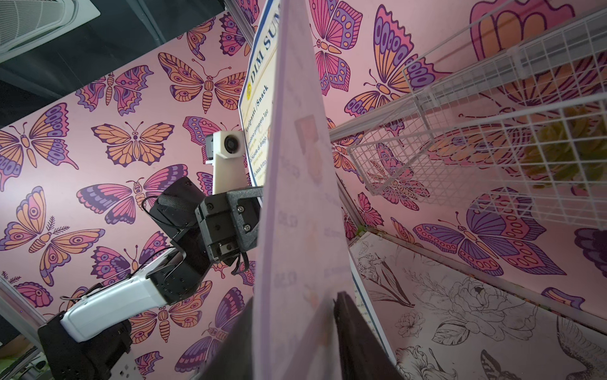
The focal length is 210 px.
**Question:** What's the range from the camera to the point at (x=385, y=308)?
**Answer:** Roughly 0.540 meters

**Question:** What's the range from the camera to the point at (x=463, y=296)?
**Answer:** Roughly 0.458 meters

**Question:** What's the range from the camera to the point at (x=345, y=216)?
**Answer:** Roughly 0.926 meters

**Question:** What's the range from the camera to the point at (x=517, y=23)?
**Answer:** Roughly 0.237 meters

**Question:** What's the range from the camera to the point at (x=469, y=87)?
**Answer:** Roughly 0.273 meters

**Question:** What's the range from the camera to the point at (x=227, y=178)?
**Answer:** Roughly 0.269 meters

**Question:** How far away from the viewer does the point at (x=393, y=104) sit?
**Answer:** Roughly 0.392 meters

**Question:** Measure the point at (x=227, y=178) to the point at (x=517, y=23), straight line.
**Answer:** Roughly 0.371 meters

